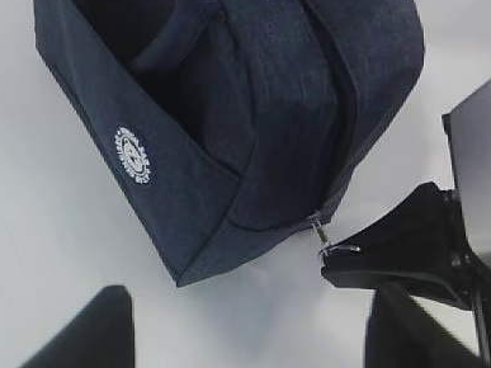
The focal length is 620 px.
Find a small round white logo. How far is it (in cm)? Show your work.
Position in the image: (132, 154)
Edge pixels: (119, 128), (146, 182)
Size in pixels = √((146 − 119)² + (182 − 128)²) = 60 px
Physical size ≈ 3.2 cm
Distance = focal length × physical size / size in pixels = 620 × 3.2 / 60 = 33.1 cm
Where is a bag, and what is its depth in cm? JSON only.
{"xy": [222, 127], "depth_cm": 25.4}
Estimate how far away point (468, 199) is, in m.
0.224
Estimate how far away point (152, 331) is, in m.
0.375
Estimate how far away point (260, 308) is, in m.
0.391
